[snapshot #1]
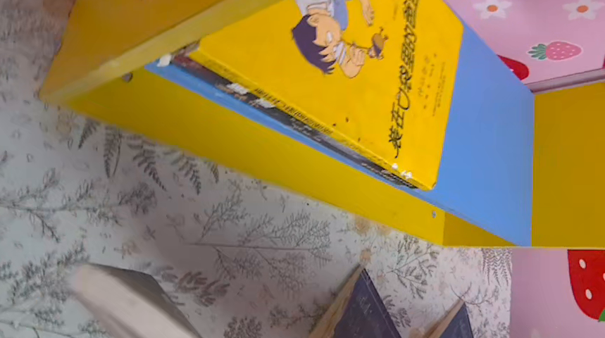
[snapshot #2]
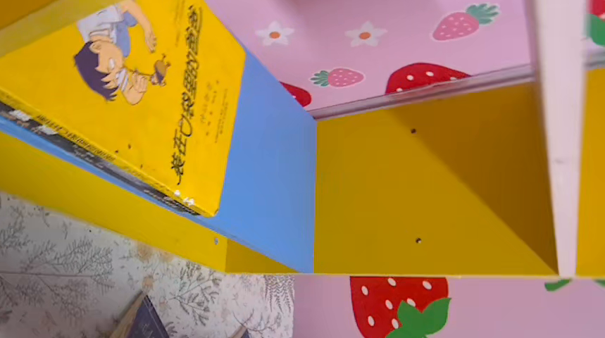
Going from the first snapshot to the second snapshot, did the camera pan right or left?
right
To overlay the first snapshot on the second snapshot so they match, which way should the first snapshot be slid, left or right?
left
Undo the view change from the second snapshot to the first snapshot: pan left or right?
right
